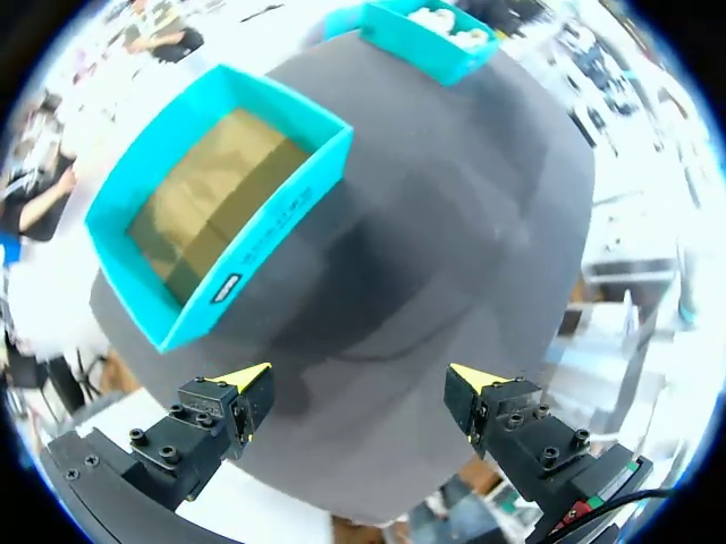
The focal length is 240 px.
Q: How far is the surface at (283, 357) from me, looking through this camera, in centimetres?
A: Somewhere near 36.8 centimetres.
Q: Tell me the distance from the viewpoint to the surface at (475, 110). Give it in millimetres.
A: 462 millimetres or so.
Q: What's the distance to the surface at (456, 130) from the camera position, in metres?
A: 0.444 metres from the camera.
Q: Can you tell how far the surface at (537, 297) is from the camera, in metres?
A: It's roughly 0.465 metres from the lens.
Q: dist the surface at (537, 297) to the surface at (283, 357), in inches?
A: Roughly 22.4 inches.
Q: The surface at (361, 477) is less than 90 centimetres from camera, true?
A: Yes
